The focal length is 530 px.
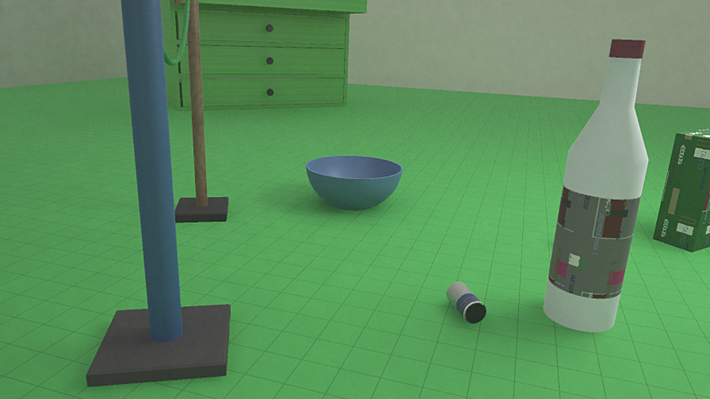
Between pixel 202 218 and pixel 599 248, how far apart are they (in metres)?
0.58

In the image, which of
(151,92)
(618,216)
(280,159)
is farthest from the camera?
(280,159)

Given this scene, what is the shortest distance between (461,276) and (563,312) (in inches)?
5.68

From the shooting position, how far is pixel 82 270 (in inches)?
26.15

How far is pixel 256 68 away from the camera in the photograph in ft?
6.65

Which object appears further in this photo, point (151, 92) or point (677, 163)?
point (677, 163)

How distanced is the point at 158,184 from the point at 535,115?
6.559ft

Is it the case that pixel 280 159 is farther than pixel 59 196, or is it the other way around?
pixel 280 159

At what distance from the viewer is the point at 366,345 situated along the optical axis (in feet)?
1.73

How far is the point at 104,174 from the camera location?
1.09 meters

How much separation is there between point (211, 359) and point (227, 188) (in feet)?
1.94

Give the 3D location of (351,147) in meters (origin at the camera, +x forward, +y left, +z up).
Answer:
(1.443, 0.010, 0.142)

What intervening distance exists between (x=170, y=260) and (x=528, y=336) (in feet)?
1.21

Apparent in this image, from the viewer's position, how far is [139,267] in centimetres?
67.9

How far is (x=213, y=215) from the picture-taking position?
0.84m

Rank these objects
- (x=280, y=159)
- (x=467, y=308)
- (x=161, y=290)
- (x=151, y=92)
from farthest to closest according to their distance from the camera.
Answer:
1. (x=280, y=159)
2. (x=467, y=308)
3. (x=161, y=290)
4. (x=151, y=92)

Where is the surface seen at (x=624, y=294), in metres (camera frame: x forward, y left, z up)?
(0.656, -0.335, -0.118)

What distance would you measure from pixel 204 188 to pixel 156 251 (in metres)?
0.41

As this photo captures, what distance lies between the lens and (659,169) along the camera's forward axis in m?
1.34

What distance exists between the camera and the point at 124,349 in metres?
0.48

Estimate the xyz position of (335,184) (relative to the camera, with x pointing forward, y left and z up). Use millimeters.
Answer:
(873, 32, 25)

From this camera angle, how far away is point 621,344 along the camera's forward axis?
0.55 meters
